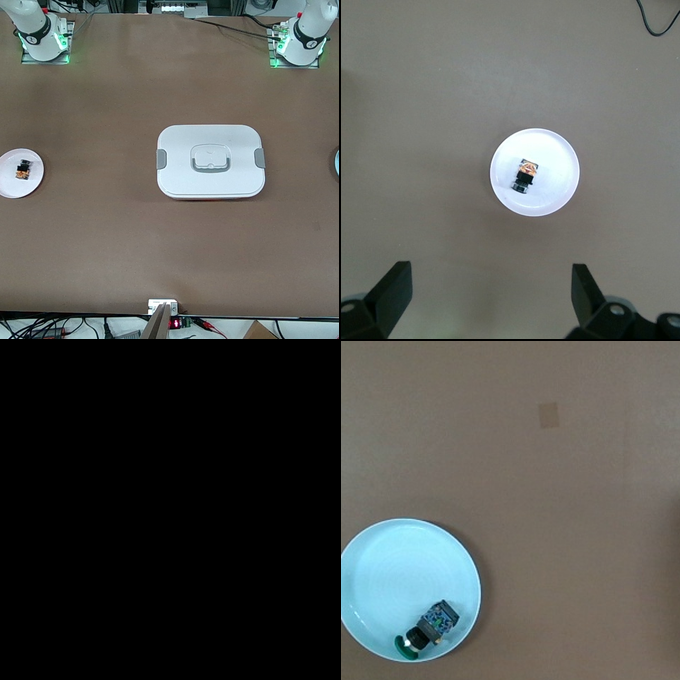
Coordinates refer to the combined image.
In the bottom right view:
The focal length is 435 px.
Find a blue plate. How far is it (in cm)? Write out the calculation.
Location: (375, 576)
Edges: (354, 538), (460, 643)
Span in the image = sqrt((460 - 354)^2 + (643 - 538)^2) = 149 px
Actual span: about 18.7 cm
Distance from the camera = focal length * actual span / span in the image = 435 * 18.7 / 149 = 54.6 cm
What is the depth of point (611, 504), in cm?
54.6
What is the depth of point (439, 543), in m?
0.550
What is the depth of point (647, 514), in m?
0.548
